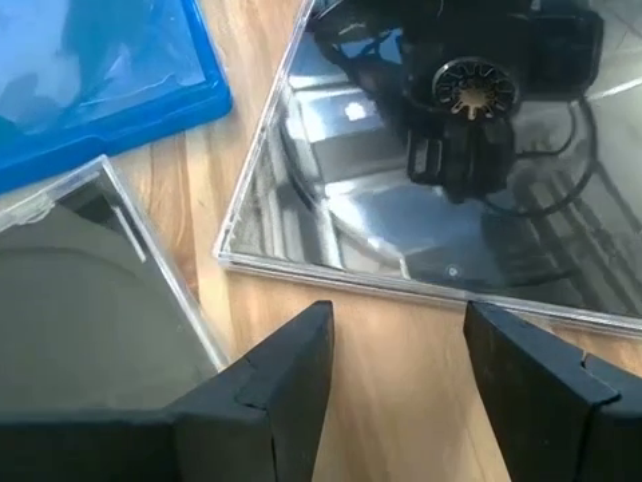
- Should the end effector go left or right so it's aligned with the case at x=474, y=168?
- Hmm, right.
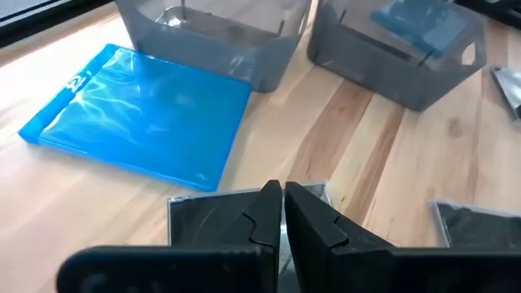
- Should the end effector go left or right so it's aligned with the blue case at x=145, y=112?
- Hmm, left.
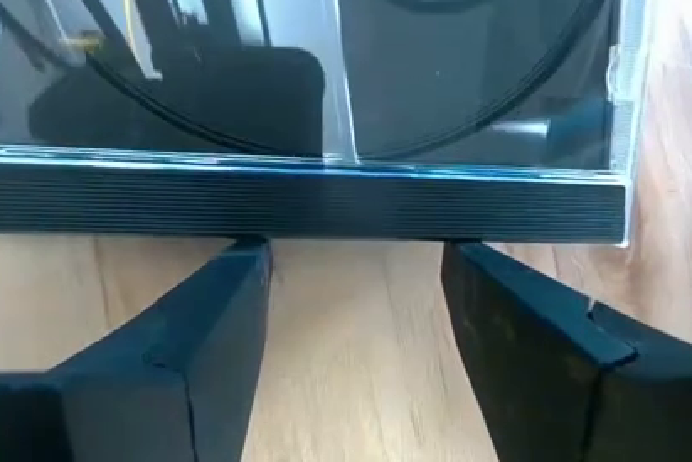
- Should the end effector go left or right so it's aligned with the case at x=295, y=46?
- Hmm, left.
